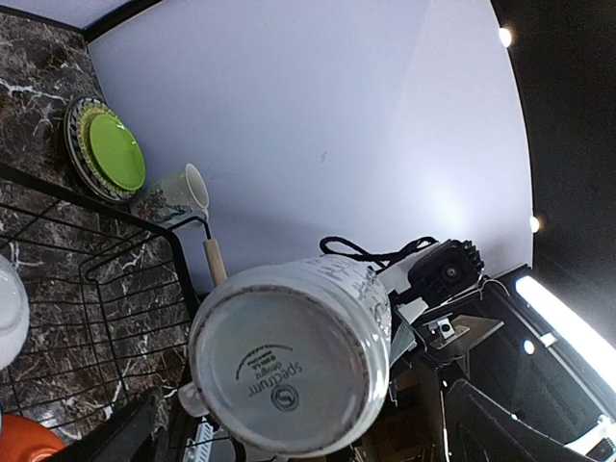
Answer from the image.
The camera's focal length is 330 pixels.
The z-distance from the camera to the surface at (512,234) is 0.821 m.
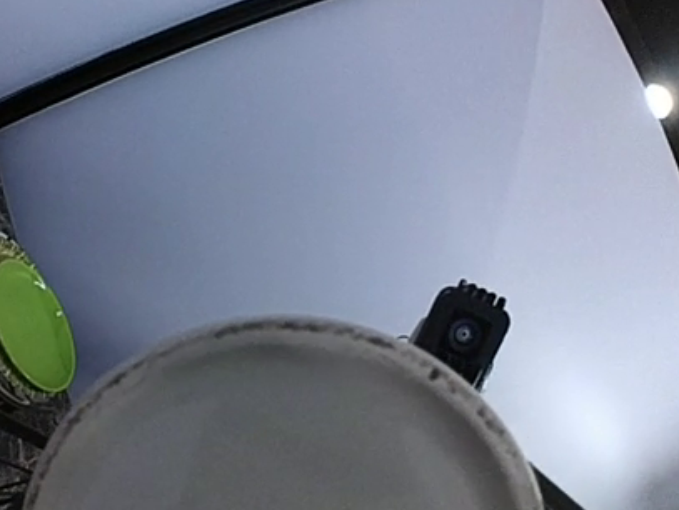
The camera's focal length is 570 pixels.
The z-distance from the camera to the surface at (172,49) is 0.744 m.
